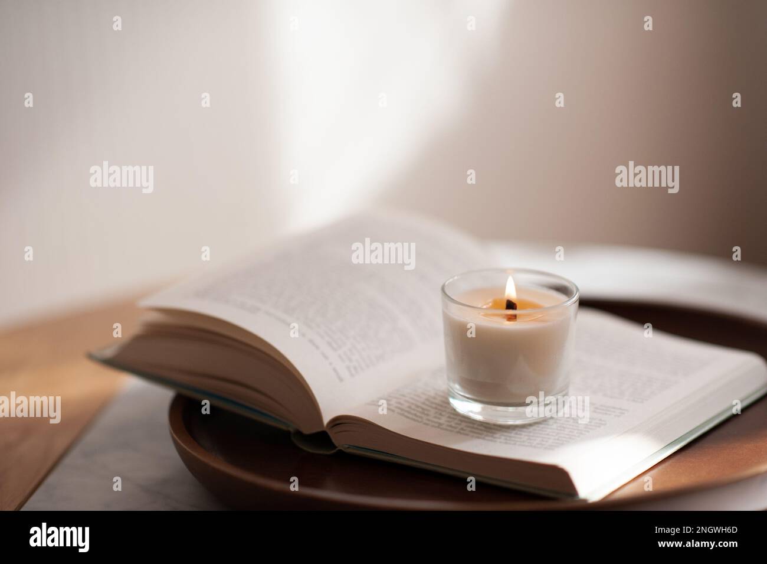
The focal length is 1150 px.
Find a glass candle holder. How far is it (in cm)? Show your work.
Pixel: (508, 342)
Edge pixels: (492, 422), (520, 269)
Span in pixels = √((520 - 492)² + (422 - 269)²) = 156 px
Actual span ≈ 8.0 cm
Depth = focal length × actual span / span in pixels = 1150 × 8.0 / 156 = 59.0 cm
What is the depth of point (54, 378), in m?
0.749
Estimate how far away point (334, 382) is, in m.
0.604
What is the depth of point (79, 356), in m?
0.781
